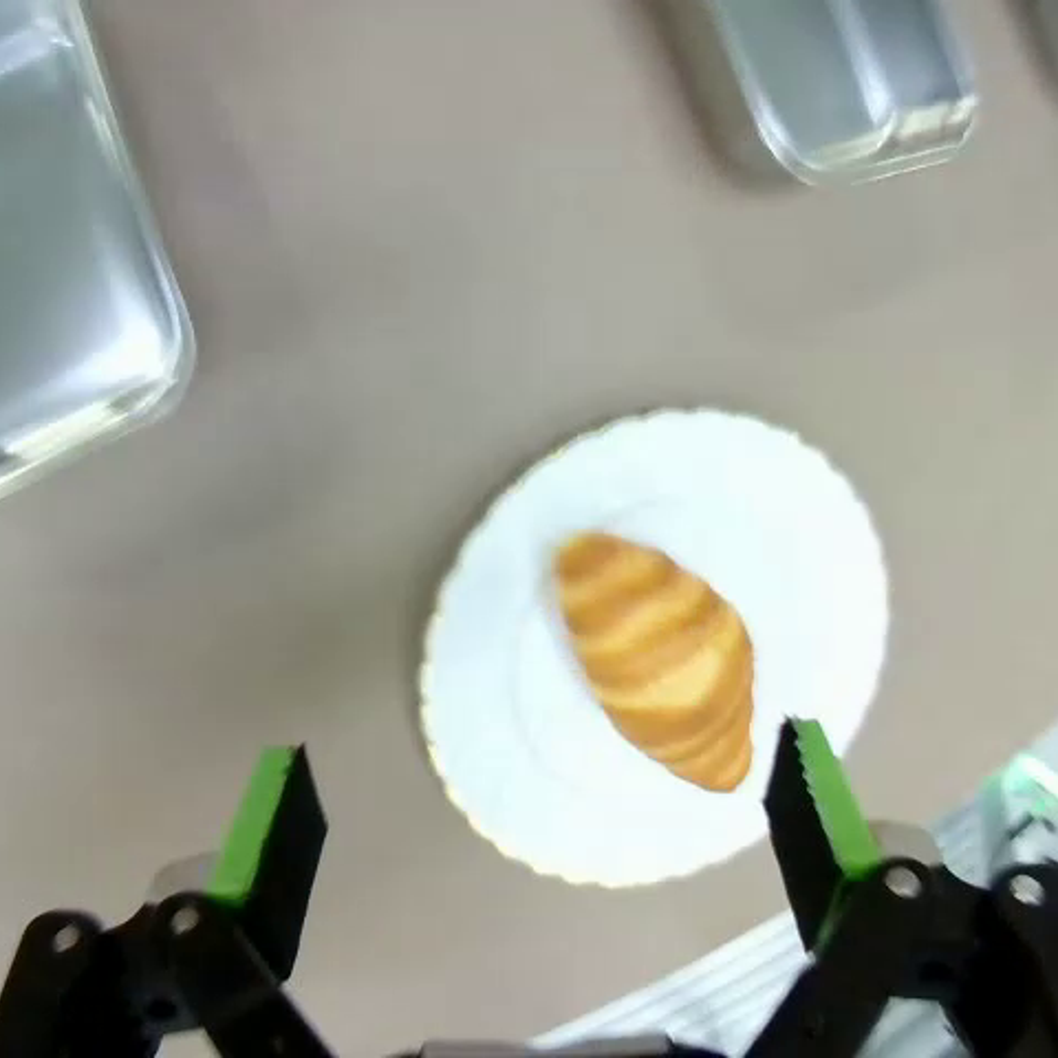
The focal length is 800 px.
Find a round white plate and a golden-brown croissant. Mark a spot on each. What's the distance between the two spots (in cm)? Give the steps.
Round white plate: pixel (503, 728), depth ≈ 32.6 cm
Golden-brown croissant: pixel (657, 655), depth ≈ 29.9 cm
Offset across the image ≈ 6.7 cm
Depth offset = 32.6 − 29.9 = 2.7 cm
Distance = √(offset across the image² + depth offset²) = √(6.7² + 2.7²) = 7.2 cm
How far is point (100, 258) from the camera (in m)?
0.264
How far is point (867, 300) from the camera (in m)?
0.335
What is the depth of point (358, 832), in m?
0.334
